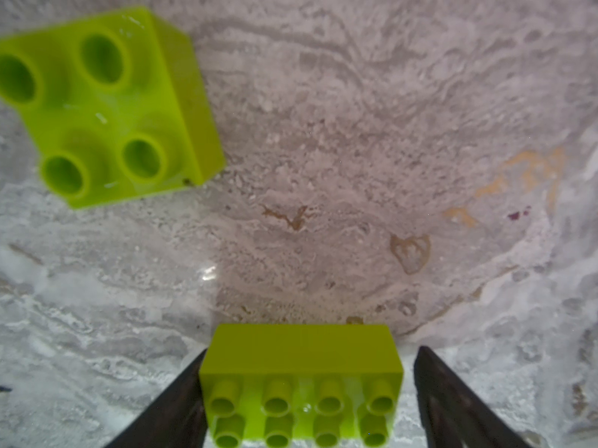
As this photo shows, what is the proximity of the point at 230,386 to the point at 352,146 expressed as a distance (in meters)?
0.077

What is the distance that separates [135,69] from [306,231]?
2.20 inches

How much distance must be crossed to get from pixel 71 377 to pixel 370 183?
13.7 centimetres

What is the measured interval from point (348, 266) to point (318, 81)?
2.16 inches

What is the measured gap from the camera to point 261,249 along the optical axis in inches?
3.35

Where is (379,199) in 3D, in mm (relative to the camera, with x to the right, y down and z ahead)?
(26, -7, 78)

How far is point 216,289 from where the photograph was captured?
91mm

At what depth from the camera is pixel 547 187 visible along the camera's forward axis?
7.5 cm

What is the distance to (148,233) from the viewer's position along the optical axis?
0.275ft

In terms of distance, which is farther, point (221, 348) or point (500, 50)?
point (221, 348)

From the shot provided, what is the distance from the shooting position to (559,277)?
8.7 cm

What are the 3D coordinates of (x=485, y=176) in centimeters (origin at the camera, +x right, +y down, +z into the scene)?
(5.8, -1.4, 7.5)

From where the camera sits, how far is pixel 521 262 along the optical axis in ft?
0.280

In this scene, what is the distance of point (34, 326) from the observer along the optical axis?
0.098 meters

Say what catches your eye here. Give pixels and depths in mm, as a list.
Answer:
- longer lime brick (302,372): 79 mm

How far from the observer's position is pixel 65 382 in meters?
0.109
